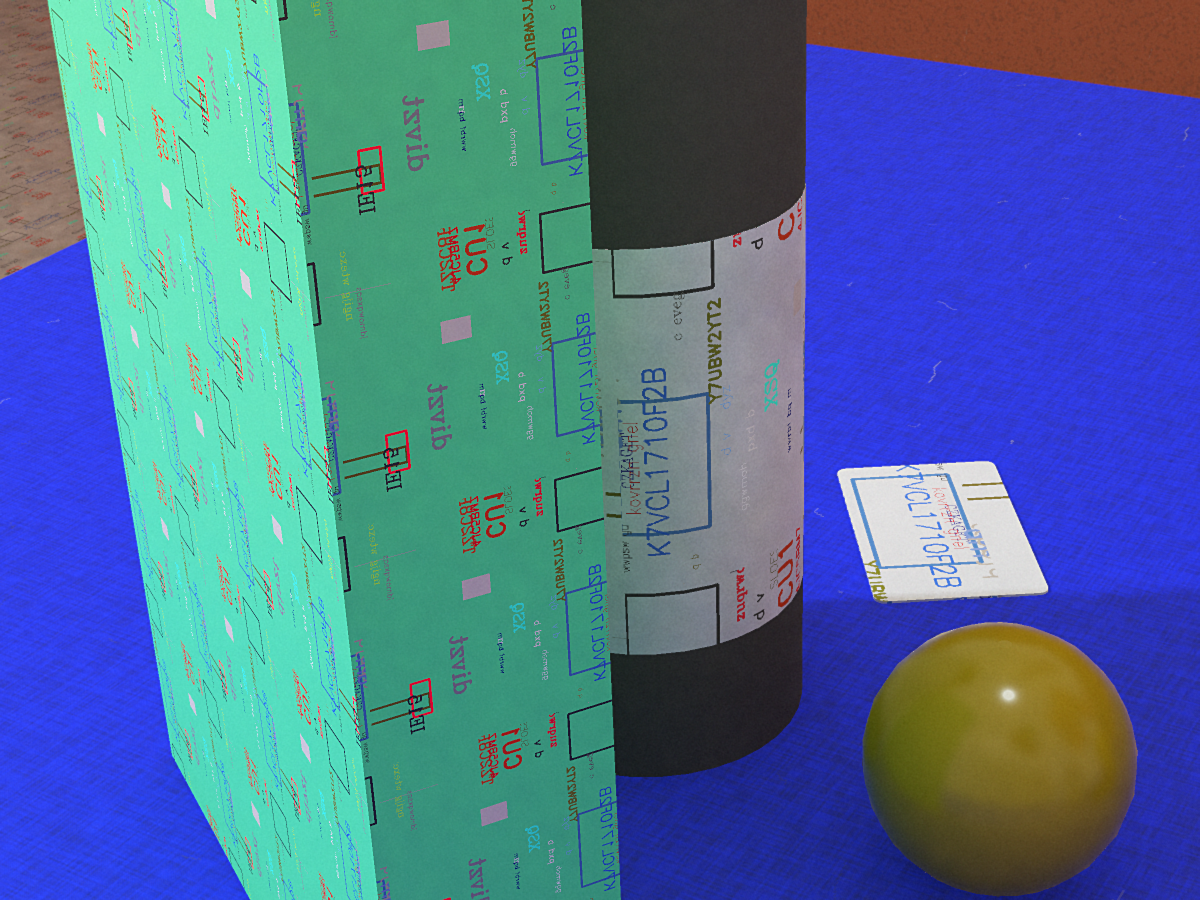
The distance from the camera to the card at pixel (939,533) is 68 cm.
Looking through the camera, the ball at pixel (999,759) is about 49 cm away.
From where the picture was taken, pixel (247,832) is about 51 cm away.
